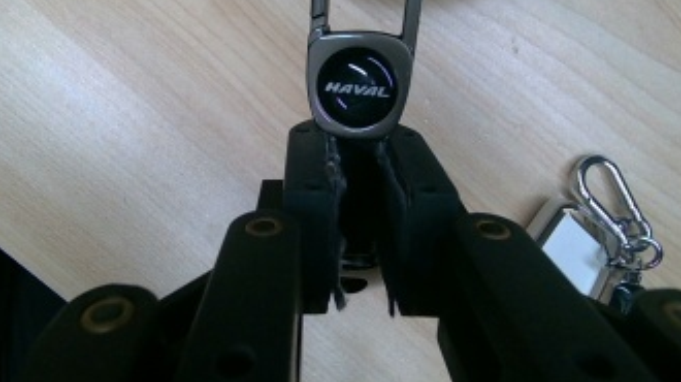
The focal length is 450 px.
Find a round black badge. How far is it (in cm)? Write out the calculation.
Pixel: (355, 85)
Edge pixels: (316, 87), (395, 87)
Size in pixels = 395 - 316 = 79 px
True size ≈ 1.4 cm
Depth = focal length * true size / size in pixels = 450 * 1.4 / 79 = 8.0 cm
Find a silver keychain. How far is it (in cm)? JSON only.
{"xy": [599, 244], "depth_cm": 19.0}
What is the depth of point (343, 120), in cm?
8.2
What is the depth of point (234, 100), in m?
0.194
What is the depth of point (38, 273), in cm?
19.8
